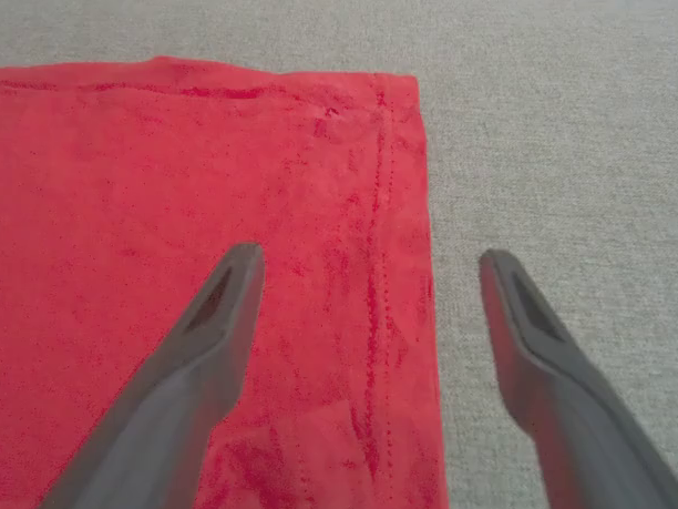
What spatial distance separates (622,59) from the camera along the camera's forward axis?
0.815 feet

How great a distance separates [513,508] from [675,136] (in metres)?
0.162

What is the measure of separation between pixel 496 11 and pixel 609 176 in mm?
136

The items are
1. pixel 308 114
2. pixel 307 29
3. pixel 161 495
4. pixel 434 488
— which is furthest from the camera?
pixel 307 29

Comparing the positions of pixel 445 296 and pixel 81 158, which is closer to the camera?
pixel 445 296

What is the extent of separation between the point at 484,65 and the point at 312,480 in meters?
0.195

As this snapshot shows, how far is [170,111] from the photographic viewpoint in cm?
21.4

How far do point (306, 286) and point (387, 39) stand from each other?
0.507ft

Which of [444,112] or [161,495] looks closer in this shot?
[161,495]

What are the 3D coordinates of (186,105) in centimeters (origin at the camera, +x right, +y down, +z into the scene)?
(-6.1, -6.0, 21.6)

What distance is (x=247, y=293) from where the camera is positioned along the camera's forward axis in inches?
3.70

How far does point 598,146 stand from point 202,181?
149 mm

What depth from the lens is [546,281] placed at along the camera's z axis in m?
0.164

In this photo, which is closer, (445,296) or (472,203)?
(445,296)

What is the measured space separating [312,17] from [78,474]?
26.2cm

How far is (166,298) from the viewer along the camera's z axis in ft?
0.519

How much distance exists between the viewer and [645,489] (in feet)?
0.207

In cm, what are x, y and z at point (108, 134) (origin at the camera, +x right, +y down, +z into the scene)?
(-8.8, -4.6, 20.5)

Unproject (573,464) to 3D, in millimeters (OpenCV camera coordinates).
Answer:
(29, 26, 70)

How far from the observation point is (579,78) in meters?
0.236

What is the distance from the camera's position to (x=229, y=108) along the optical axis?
21.4 cm

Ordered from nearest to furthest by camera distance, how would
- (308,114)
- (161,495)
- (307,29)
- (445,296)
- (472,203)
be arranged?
(161,495), (445,296), (472,203), (308,114), (307,29)

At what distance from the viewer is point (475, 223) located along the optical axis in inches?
7.01
